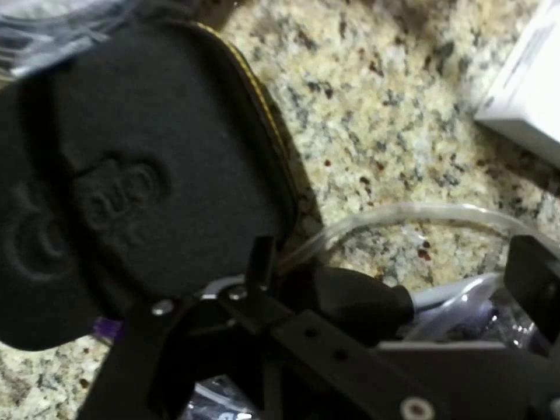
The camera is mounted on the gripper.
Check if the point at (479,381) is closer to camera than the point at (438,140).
yes
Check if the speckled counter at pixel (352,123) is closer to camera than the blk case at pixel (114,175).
no
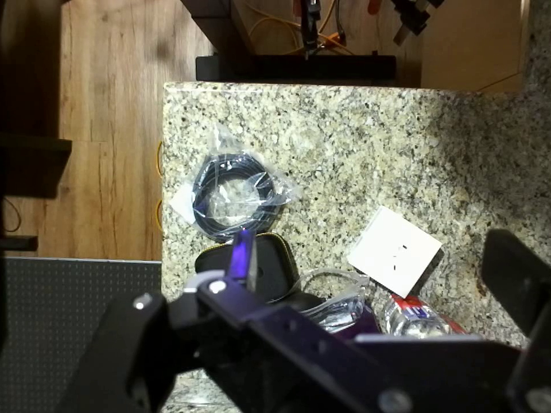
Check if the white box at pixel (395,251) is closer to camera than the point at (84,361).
no
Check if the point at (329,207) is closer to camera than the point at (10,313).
yes
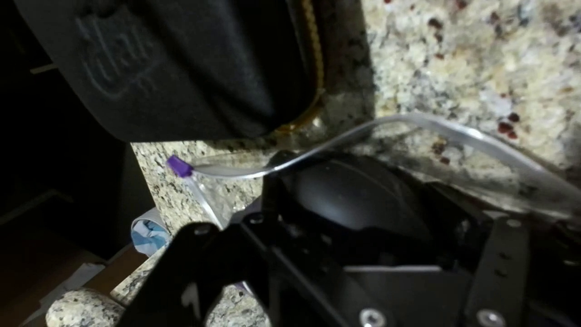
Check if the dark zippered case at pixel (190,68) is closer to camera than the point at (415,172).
yes
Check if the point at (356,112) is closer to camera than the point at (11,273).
yes
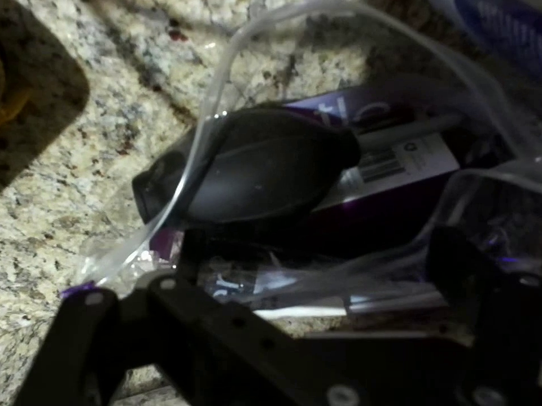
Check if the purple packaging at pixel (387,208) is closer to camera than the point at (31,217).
yes
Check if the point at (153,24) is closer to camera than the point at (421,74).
yes
